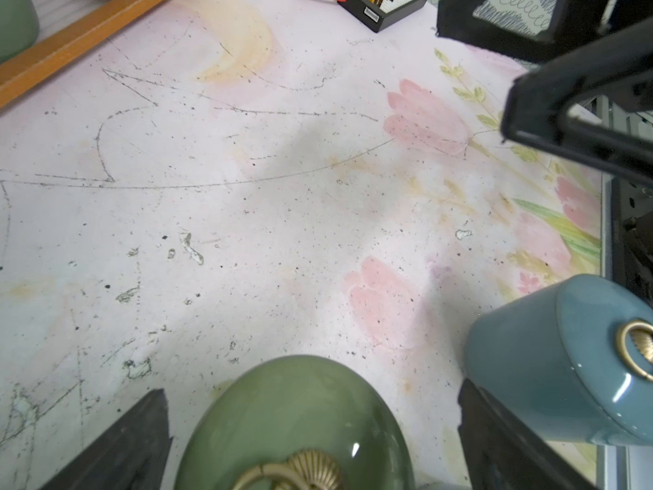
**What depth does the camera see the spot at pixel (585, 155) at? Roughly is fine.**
9 cm or so.

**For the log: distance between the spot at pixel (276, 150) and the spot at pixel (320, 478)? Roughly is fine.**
My estimate is 21 cm.

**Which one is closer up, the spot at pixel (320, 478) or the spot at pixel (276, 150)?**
That would be the spot at pixel (320, 478).

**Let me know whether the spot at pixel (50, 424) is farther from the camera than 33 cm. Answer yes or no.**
No.

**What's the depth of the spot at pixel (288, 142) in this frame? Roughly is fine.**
Approximately 26 cm.

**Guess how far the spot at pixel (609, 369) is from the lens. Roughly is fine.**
It's 15 cm away.

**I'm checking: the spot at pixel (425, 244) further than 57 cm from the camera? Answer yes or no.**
No.

